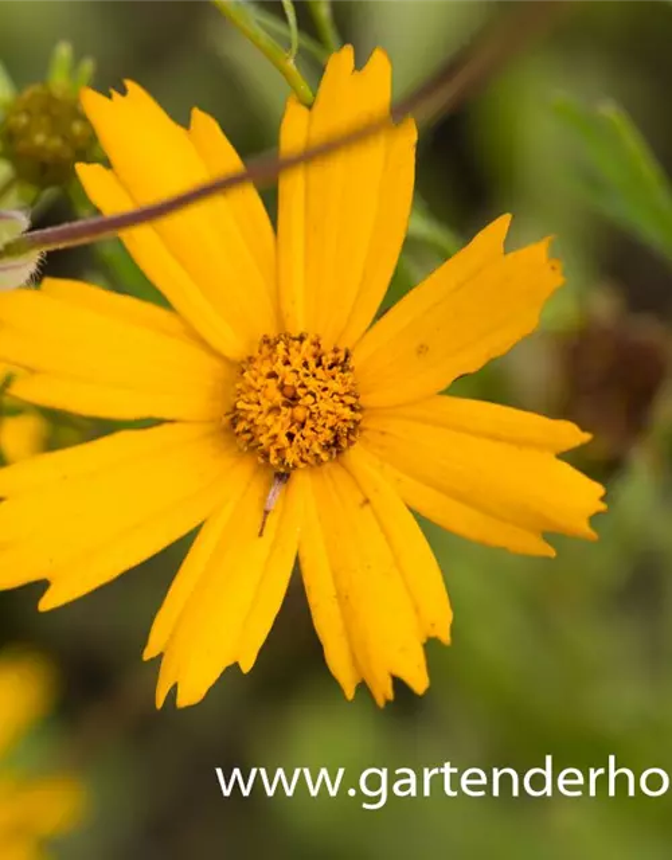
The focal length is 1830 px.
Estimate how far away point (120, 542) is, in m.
0.143
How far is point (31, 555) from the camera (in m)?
0.140
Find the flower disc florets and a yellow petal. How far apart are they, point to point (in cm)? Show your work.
Flower disc florets: at (296, 402), depth ≈ 14.8 cm
Yellow petal: at (343, 204), depth ≈ 14.4 cm
Gap across the image ≈ 1.6 cm
Depth gap = 14.8 - 14.4 = 0.4 cm
Distance = √(gap across the image² + depth gap²) = √(1.6² + 0.4²) = 1.6 cm
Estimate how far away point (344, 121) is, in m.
0.138
